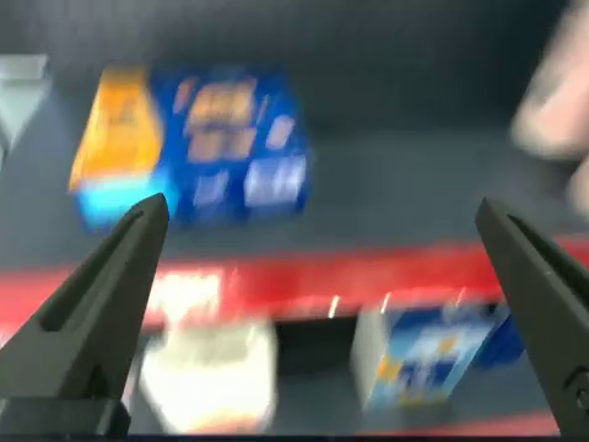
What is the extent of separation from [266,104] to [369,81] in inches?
7.07

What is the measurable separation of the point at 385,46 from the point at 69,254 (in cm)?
40.8

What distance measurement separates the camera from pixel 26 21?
0.433m

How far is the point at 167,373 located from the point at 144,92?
328 millimetres

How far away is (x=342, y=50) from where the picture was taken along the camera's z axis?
47.8 centimetres

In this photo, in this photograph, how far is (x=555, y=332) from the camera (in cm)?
8.9

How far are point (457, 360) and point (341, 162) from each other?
382 mm

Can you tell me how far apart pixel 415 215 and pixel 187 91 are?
19.7cm

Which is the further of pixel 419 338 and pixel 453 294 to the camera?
pixel 419 338

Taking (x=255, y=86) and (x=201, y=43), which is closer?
(x=255, y=86)

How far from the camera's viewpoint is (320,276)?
284 millimetres

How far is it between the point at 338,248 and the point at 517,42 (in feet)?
1.326

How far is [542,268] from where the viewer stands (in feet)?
0.313

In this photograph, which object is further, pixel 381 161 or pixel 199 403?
pixel 199 403

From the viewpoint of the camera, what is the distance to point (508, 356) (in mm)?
677

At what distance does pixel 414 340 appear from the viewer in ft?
1.642

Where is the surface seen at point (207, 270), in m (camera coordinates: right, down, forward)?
(-0.059, 0.033, 0.272)

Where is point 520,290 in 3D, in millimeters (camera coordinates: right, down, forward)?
(59, 18, 104)

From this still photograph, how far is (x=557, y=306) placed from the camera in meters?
0.088

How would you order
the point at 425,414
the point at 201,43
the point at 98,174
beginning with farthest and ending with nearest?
1. the point at 425,414
2. the point at 201,43
3. the point at 98,174

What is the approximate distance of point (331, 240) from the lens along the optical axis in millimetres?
280

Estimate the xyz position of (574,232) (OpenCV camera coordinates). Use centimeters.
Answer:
(20.8, 0.9, 29.6)

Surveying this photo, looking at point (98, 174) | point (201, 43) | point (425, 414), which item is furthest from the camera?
point (425, 414)
